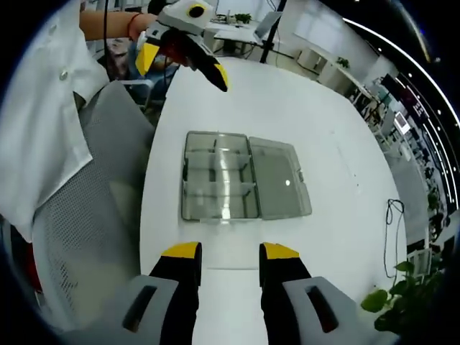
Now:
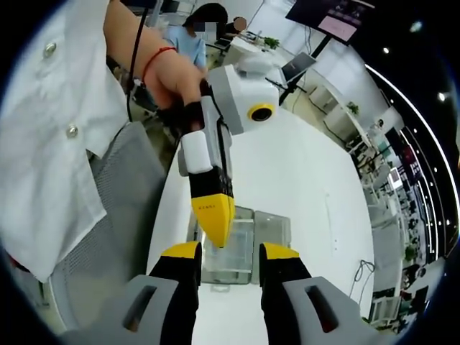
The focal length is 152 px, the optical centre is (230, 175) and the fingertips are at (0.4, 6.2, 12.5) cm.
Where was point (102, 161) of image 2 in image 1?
[88, 112]
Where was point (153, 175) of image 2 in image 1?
[140, 128]
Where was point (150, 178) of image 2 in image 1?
[138, 131]
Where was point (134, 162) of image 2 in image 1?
[119, 114]
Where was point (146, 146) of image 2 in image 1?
[129, 102]
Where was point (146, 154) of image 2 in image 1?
[131, 108]
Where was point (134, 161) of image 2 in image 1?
[118, 112]
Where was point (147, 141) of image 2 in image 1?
[130, 98]
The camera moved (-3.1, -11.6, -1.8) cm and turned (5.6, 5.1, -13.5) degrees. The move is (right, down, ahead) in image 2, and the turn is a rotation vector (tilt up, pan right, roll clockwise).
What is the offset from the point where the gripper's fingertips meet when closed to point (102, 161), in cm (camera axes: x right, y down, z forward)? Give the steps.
Same point in image 1: (88, 112)
Lens distortion: too large to triangulate
Estimated depth ≈ 15.3 cm
Right of the camera ≈ -17.5 cm
Down from the camera ≈ -2.0 cm
From the fingertips = (right, down, depth) − fingertips = (-17.5, -2.0, 15.3) − (0.4, 6.2, 12.5) = (-17.9, -8.2, 2.8) cm
Would the fingertips close on that exact spot? no
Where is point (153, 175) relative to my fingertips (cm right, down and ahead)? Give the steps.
Same point in image 1: (140, 128)
Lens distortion: too large to triangulate
Estimated depth ≈ 28.0 cm
Right of the camera ≈ -15.5 cm
Down from the camera ≈ -0.2 cm
From the fingertips = (right, down, depth) − fingertips = (-15.5, -0.2, 28.0) − (0.4, 6.2, 12.5) = (-15.9, -6.4, 15.5) cm
Would the fingertips close on that exact spot? no
